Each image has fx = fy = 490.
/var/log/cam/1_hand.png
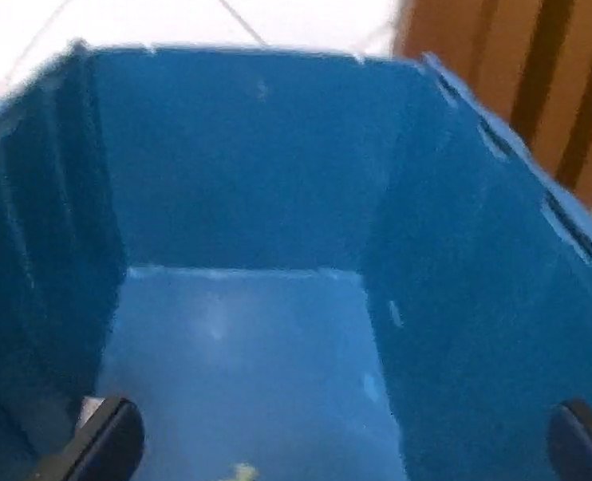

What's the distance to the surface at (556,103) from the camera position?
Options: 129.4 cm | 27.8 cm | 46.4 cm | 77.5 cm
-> 77.5 cm
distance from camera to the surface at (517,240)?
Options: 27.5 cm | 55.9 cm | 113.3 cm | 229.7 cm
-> 27.5 cm
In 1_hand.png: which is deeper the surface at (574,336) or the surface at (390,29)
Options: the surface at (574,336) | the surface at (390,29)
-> the surface at (390,29)
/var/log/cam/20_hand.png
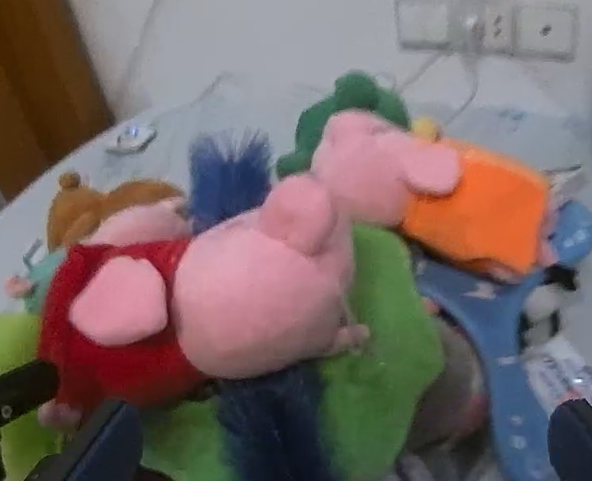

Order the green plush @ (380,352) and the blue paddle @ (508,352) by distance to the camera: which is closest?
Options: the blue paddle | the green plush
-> the green plush
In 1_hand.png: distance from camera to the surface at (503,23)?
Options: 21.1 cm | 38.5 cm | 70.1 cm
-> 70.1 cm
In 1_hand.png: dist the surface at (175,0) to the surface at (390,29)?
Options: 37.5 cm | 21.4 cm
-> 37.5 cm
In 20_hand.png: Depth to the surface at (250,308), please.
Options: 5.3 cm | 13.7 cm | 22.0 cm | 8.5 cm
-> 22.0 cm
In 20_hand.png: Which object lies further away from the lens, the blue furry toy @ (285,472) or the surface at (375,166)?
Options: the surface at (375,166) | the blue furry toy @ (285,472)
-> the surface at (375,166)
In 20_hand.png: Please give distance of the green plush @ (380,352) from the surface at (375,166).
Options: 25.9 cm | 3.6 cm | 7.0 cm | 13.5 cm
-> 13.5 cm
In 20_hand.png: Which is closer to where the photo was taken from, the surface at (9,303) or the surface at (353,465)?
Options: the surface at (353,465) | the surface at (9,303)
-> the surface at (353,465)
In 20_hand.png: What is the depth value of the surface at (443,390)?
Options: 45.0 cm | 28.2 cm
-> 28.2 cm
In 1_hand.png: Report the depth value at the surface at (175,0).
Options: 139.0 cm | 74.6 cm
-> 74.6 cm
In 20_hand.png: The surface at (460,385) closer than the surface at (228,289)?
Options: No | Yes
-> No
